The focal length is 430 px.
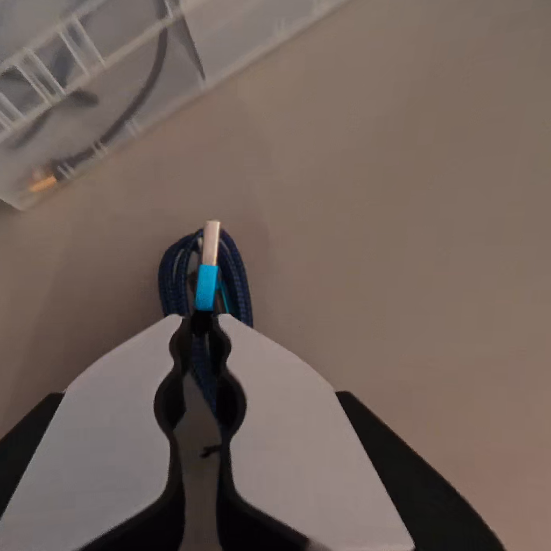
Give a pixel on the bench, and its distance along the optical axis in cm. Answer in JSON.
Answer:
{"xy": [472, 275], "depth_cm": 20.0}

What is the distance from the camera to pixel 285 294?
0.683 ft

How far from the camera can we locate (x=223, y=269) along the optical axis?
183mm

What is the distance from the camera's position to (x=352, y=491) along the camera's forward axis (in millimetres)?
72

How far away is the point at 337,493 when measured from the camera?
0.07 meters

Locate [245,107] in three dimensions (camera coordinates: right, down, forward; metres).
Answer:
(-0.021, -0.089, 0.255)

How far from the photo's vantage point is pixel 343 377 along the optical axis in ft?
0.62

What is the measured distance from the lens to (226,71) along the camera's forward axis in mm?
260

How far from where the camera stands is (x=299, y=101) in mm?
250

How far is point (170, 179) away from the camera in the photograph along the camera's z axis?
0.804 feet

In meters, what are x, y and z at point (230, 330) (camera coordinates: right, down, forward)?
(-0.014, 0.015, 0.117)

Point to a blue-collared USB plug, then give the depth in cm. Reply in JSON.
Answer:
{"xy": [206, 275], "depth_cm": 13.4}
